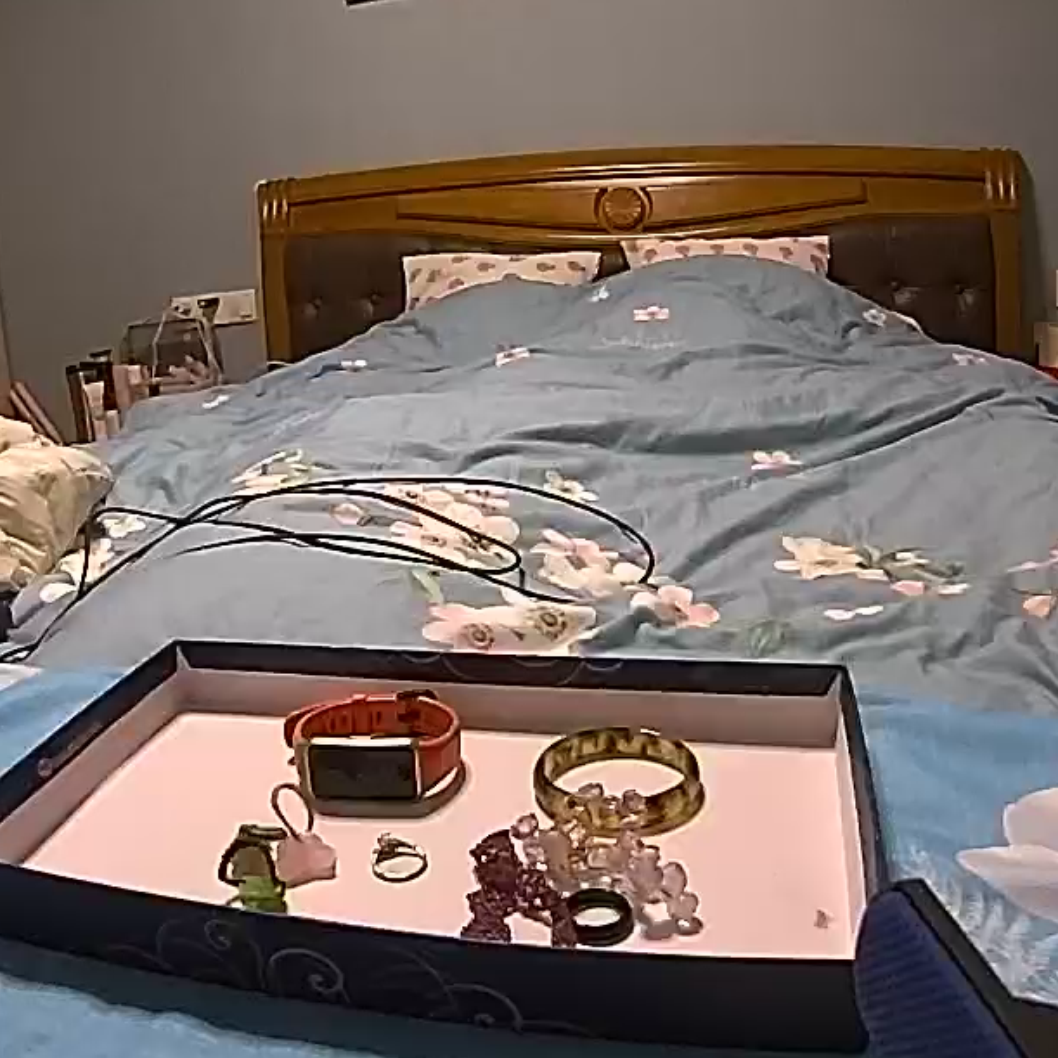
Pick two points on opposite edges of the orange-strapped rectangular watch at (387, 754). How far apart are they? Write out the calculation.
True size ≈ 6.4 cm
Edges: (290, 759), (462, 751)
Size in pixels = √((462 − 290)² + (759 − 751)²) = 172 px
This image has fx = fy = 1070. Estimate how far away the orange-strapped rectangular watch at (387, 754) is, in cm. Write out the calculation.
Distance from the camera = focal length × true size / size in pixels = 1070 × 6.4 / 172 = 39.8 cm
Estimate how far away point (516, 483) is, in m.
1.07
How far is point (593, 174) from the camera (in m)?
2.24
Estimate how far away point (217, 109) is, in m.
2.53
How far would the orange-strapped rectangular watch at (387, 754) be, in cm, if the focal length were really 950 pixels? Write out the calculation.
Distance from the camera = focal length × true size / size in pixels = 950 × 6.4 / 172 = 35.3 cm
